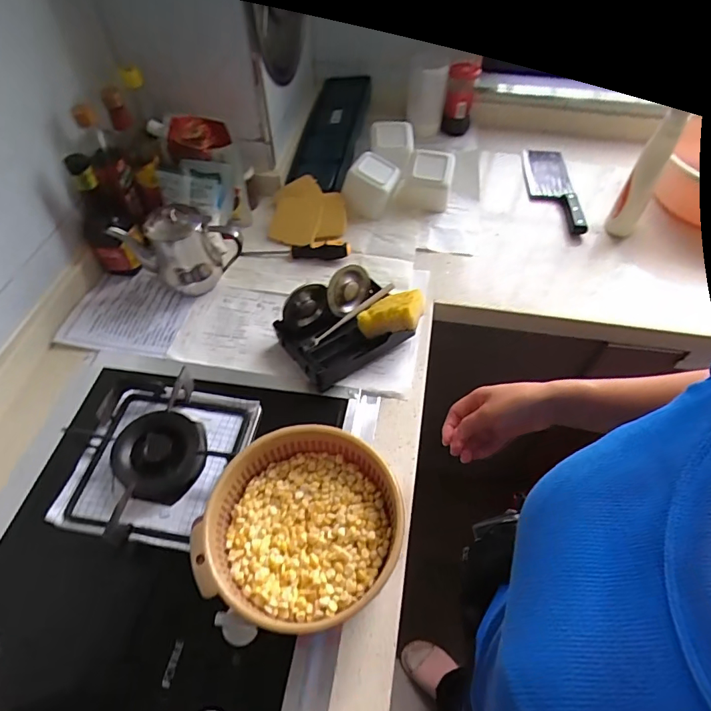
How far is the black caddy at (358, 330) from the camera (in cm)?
72.1
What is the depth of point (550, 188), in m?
0.994
